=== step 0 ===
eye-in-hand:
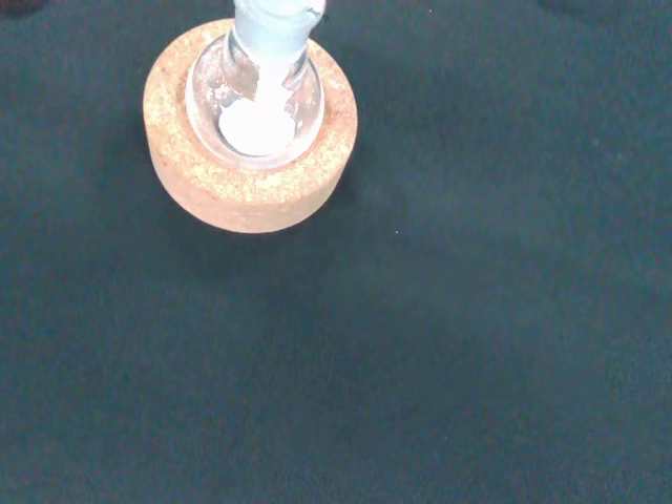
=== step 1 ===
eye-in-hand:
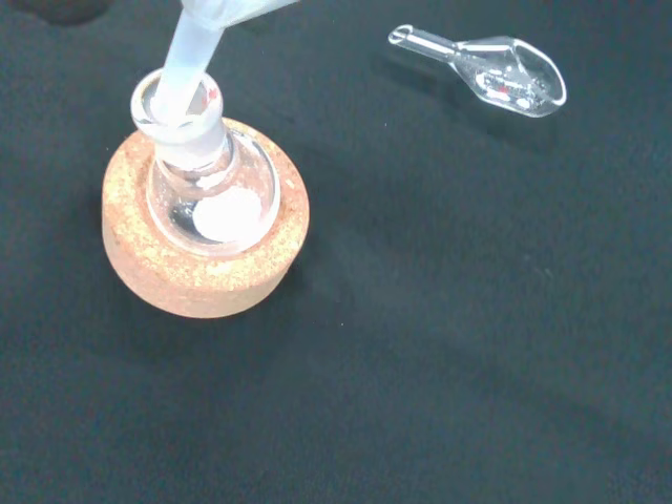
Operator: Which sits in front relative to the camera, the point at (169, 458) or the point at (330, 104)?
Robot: point at (169, 458)
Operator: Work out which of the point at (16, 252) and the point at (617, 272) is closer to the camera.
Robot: point at (16, 252)
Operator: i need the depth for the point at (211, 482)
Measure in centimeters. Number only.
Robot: 23.4
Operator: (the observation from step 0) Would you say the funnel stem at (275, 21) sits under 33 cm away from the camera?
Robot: yes
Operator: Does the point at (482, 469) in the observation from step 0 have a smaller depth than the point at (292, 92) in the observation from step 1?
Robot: yes
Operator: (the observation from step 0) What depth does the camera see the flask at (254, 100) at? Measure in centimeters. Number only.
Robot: 22.0
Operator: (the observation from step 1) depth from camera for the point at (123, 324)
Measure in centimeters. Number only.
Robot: 24.6
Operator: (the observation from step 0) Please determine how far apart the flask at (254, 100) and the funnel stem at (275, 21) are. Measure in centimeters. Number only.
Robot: 4.0
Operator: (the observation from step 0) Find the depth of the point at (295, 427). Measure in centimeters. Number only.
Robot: 23.2
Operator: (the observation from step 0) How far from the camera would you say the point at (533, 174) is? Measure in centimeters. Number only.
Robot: 28.8
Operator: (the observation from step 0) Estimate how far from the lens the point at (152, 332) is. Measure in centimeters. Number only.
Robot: 23.3
